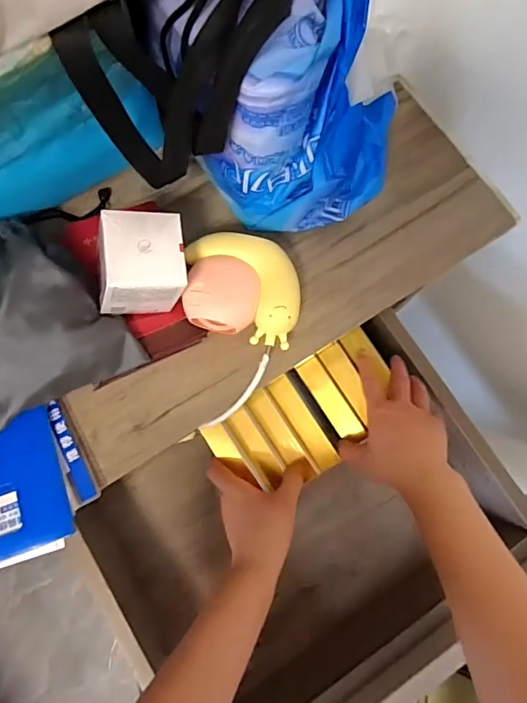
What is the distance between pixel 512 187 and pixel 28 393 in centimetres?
51.5

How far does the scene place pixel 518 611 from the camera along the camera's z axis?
0.338m

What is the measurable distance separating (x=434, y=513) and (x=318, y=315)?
20.7 cm

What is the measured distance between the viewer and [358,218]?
50.1cm

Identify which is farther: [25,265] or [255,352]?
[255,352]

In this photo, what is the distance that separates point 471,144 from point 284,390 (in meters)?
0.331

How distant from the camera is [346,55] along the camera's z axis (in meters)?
0.371

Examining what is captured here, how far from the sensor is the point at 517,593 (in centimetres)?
34.4

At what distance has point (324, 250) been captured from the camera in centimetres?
49.7

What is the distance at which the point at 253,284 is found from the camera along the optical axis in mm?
437

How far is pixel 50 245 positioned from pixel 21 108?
0.403ft

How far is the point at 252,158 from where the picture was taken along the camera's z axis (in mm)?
390

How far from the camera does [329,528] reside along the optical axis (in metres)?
0.600

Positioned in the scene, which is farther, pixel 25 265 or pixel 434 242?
pixel 434 242

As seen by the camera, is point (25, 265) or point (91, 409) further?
point (91, 409)

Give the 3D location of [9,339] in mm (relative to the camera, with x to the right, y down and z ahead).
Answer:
(-208, -10, 393)

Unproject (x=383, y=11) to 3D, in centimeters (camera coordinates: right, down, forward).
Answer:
(10.5, -29.8, 41.1)

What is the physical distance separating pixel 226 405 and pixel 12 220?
260 millimetres

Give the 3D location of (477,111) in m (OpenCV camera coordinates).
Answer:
(0.220, -0.247, 0.487)

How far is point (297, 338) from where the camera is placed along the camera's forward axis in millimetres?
486

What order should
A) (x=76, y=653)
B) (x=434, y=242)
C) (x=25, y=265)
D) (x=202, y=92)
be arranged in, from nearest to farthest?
1. (x=202, y=92)
2. (x=25, y=265)
3. (x=434, y=242)
4. (x=76, y=653)

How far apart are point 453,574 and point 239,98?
38.4 centimetres

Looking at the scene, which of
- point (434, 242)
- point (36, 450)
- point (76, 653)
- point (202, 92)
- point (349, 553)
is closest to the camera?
point (202, 92)
